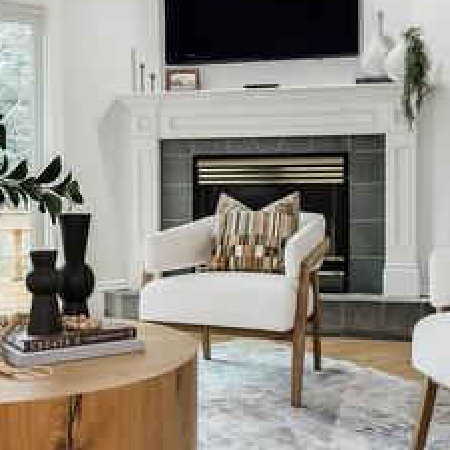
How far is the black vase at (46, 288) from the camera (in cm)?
166.5
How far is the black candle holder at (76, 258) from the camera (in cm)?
182.3
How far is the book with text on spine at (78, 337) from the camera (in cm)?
160.9
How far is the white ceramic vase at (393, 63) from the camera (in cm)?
400.8
